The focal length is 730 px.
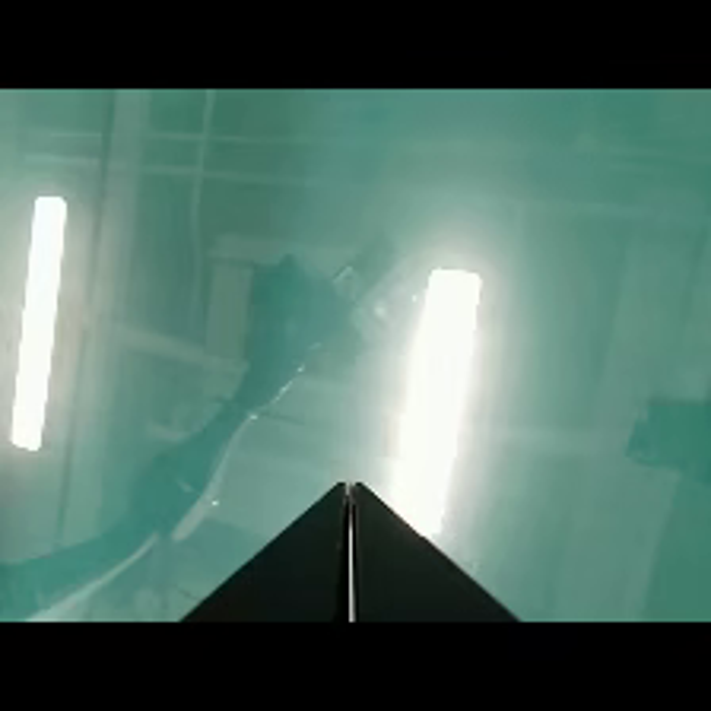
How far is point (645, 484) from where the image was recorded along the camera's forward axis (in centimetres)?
34.3

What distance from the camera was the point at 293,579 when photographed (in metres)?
0.116

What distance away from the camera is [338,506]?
0.500 feet

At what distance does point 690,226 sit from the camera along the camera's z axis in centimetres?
32.6

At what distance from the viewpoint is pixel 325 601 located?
0.387 feet

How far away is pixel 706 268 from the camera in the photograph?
32.4 cm

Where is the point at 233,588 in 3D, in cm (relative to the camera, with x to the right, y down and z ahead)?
(-1.2, 3.0, 11.3)

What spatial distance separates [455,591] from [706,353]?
0.883ft

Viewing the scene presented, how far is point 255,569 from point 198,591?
0.363 metres

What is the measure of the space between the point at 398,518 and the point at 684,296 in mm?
248

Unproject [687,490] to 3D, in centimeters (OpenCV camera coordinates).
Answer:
(17.3, 4.4, 33.5)

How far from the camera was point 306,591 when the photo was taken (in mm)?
113

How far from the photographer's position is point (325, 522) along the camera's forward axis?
0.143m

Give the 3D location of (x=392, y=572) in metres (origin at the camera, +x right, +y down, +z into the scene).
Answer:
(0.014, 0.029, 0.119)

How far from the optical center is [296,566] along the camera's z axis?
121 mm
